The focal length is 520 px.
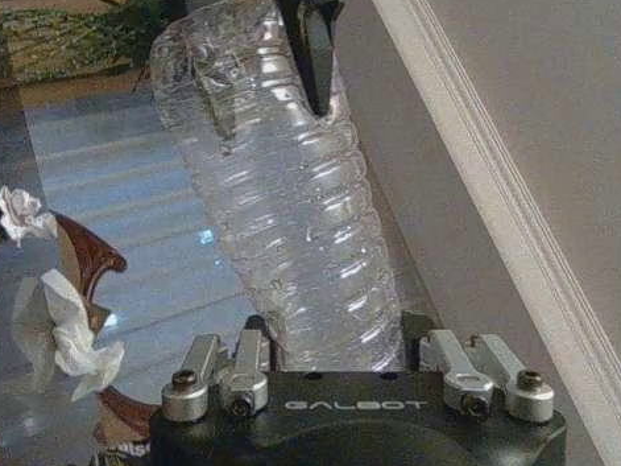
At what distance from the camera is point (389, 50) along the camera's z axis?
2.433 meters

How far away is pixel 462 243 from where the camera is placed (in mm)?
2341

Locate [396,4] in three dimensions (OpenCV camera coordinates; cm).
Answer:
(41.9, -111.6, 246.2)

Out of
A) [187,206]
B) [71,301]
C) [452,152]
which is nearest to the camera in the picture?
[71,301]

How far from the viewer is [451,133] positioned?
7.442 ft

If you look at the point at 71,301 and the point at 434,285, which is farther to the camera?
the point at 434,285

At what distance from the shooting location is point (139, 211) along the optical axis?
273.1 cm

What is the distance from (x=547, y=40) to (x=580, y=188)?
577 mm

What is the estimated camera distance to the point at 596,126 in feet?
5.992

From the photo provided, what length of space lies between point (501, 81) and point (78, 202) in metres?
2.133

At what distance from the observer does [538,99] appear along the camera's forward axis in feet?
6.639

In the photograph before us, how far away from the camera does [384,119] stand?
2.672m

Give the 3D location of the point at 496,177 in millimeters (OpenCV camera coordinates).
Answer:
(812, -243, 2239)

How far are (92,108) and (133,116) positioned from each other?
0.220 meters

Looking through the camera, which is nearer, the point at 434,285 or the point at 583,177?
the point at 583,177

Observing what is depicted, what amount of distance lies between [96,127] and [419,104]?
173.8cm

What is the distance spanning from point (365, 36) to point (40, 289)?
2416mm

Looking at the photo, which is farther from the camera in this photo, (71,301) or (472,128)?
(472,128)

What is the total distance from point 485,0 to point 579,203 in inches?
36.64

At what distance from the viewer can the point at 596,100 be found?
180.0cm

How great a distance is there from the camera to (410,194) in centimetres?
264.9

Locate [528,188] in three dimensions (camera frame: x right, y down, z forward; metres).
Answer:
(0.936, -0.194, 2.203)

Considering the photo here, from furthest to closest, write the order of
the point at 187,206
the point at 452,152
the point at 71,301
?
the point at 187,206 → the point at 452,152 → the point at 71,301
